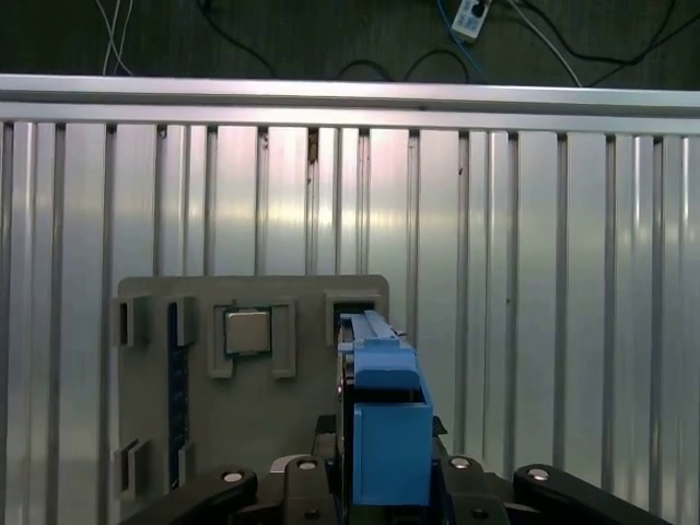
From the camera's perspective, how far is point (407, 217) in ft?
1.131

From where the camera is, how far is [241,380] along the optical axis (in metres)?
0.331

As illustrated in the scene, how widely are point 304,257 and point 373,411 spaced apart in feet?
0.773

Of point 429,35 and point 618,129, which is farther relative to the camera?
point 429,35

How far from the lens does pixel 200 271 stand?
340 mm

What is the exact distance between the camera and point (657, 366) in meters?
0.346

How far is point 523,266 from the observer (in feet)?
1.134

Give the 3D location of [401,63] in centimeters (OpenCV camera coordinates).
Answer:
(15.0, -56.1, 119.0)

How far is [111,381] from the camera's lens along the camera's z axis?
1.114 feet

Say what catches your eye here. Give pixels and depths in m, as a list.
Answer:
- small square chip [248,329]: 0.324 m

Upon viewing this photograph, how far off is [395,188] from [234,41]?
106.2cm

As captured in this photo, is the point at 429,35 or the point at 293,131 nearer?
the point at 293,131

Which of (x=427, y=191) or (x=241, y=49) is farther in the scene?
(x=241, y=49)

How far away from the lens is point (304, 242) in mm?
342

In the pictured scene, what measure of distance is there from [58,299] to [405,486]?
33.7cm

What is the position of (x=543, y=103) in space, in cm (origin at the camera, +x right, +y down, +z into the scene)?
(15.7, -13.2, 34.5)

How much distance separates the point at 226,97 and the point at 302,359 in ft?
0.705

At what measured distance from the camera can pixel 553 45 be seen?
120.6 cm
